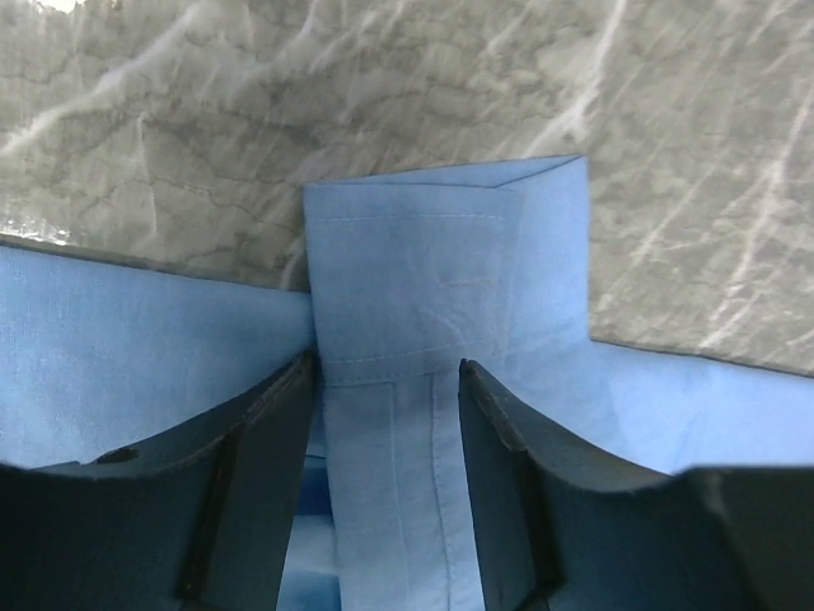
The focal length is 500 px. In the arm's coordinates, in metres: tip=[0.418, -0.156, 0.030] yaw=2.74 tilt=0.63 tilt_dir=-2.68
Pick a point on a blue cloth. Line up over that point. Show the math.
Blue cloth: pixel (445, 266)
Where the gripper would land: (379, 361)
Gap right in the image ~ 0.024 m
Gap up in the image ~ 0.026 m
Image right, in the arm's axes = (cos(yaw), sin(yaw)) = (cos(2.74), sin(2.74)) = (-0.920, 0.391)
Image up, in the arm's axes = (-sin(yaw), cos(yaw)) = (-0.391, -0.920)
Move = gap right * image right + gap up * image up = 0.024 * (-0.920, 0.391) + 0.026 * (-0.391, -0.920) = (-0.032, -0.015) m
Goal = tip + move = (0.418, -0.156) + (-0.032, -0.015) = (0.386, -0.171) m
Distance to move = sqrt((-0.032)**2 + (-0.015)**2) = 0.035 m
Lined up to begin with (within 0.02 m)? 0.035 >= 0.02, so no
